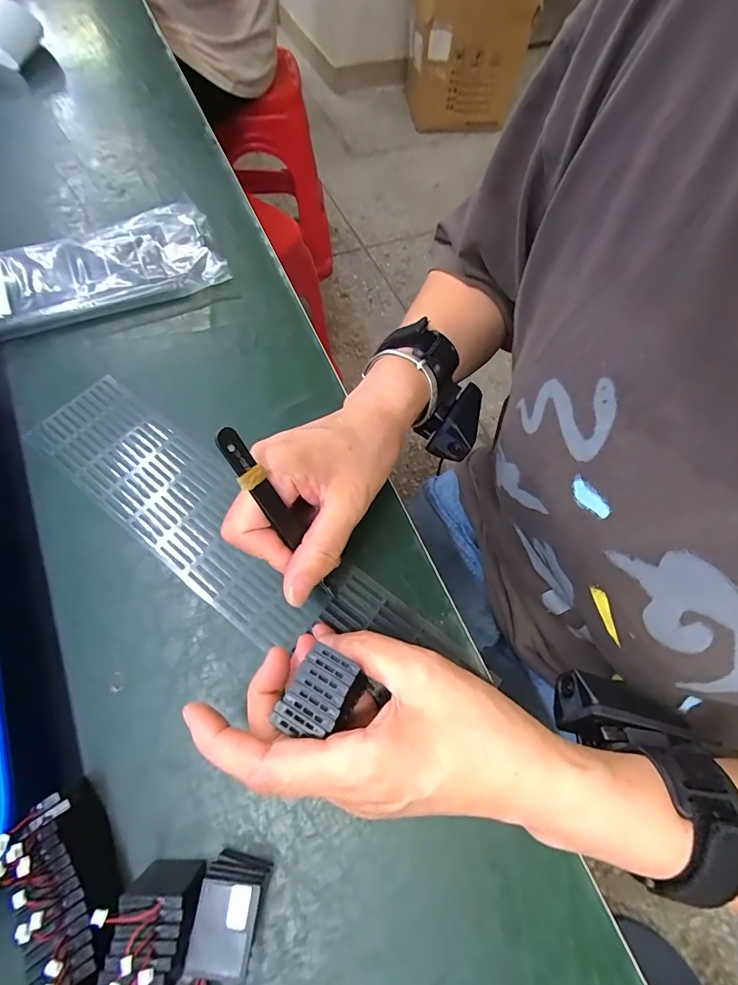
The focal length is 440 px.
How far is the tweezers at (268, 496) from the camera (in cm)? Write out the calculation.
Opposite edges: (219, 429), (304, 536)
True span parallel to the image plane ~ 7.1 cm
Span in pixels = sqrt((304 - 219)**2 + (536 - 429)**2) = 137 px
Distance from the camera = focal length * true span / span in pixels = 440 * 7.1 / 137 = 22.8 cm
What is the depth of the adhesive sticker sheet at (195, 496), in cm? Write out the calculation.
Opposite edges: (109, 377), (448, 658)
True span parallel to the image plane ~ 28.0 cm
Span in pixels = sqrt((448 - 109)**2 + (658 - 377)**2) = 440 px
Distance from the camera = focal length * true span / span in pixels = 440 * 28.0 / 440 = 28.0 cm
